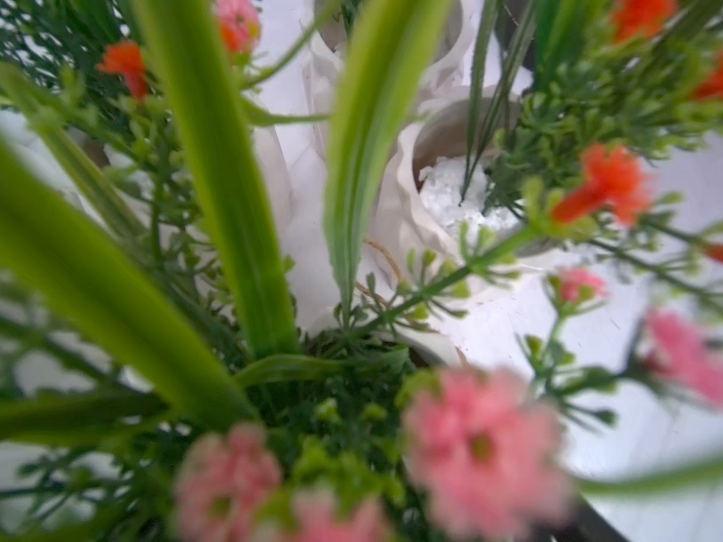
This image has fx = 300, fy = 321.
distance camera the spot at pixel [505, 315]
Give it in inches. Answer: The z-distance from the camera to the spot at pixel [505, 315] is 7.3 in.
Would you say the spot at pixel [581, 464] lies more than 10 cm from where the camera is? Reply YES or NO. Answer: YES
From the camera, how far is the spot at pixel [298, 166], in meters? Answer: Measured from the camera, the spot at pixel [298, 166] is 0.198 m away.
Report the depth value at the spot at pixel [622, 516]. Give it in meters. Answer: Along the camera's viewing axis, the spot at pixel [622, 516] is 0.164 m out.
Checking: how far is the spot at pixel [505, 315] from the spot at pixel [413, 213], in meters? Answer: Between the spot at pixel [505, 315] and the spot at pixel [413, 213], the distance is 0.099 m.
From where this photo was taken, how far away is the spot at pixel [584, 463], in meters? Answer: The estimated depth of the spot at pixel [584, 463] from the camera is 0.169 m.
